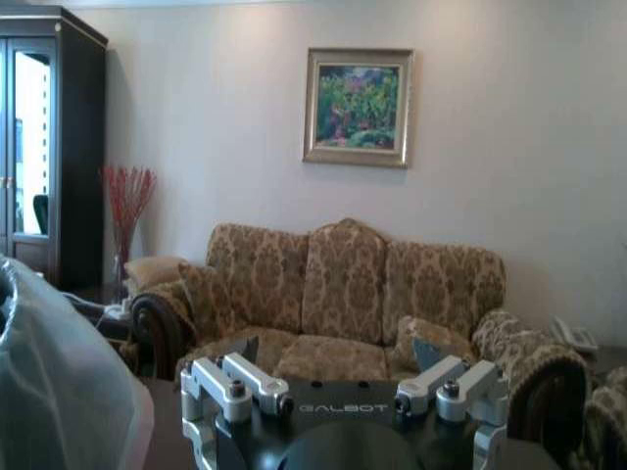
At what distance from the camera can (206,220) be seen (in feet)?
8.698

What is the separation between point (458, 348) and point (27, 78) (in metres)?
3.365

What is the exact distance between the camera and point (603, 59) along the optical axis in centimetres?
217.3

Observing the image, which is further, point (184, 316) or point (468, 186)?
point (468, 186)

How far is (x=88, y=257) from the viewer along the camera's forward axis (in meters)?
2.651

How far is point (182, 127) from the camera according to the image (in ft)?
8.778

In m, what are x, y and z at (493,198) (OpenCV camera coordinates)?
(1.290, -0.232, 2.303)

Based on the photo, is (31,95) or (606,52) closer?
(606,52)

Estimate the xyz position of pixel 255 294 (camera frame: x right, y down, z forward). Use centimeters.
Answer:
(-42.5, 27.9, 220.5)

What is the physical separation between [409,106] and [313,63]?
2.531 ft

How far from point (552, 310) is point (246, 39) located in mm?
2783

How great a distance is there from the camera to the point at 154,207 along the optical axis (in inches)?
107.46

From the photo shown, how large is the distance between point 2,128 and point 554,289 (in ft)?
13.988

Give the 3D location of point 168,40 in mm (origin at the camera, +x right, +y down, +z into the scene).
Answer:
(-1265, -1278, 2685)

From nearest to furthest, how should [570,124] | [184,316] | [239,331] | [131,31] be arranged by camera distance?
1. [184,316]
2. [239,331]
3. [570,124]
4. [131,31]

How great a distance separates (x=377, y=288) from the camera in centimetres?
212.3

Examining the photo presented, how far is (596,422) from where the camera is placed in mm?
1244

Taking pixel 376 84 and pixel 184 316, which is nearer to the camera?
pixel 184 316

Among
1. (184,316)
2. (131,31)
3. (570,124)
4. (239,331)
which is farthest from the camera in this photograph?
(131,31)

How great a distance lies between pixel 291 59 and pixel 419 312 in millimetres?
1730

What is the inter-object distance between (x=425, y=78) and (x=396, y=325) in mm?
1381

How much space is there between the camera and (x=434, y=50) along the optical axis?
2334mm

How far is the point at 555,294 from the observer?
2.244 meters
